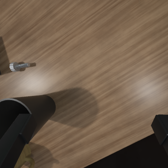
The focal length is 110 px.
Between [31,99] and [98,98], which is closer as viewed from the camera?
[31,99]

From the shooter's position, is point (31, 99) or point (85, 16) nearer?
point (31, 99)

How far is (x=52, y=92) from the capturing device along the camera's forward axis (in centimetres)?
30.2

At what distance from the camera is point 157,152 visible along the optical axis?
0.585 meters

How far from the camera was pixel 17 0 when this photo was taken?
301mm

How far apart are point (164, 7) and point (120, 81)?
0.594 ft

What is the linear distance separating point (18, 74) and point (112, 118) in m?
0.270

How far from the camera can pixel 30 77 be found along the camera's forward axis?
1.024 ft

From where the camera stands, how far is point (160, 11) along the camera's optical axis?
0.764 ft

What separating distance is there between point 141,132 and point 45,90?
26.0cm

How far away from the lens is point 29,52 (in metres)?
0.306

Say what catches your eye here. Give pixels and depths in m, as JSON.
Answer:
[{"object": "bolt", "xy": [17, 67], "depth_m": 0.299}, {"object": "cup", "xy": [12, 109], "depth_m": 0.255}]

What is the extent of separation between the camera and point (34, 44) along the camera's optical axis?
0.301 meters

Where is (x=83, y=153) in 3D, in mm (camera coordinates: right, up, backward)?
(-2, -180, -299)

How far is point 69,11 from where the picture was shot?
27.5 cm

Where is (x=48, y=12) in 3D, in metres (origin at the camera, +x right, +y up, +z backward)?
(-0.086, 0.175, -0.286)

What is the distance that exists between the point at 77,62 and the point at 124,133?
209 millimetres
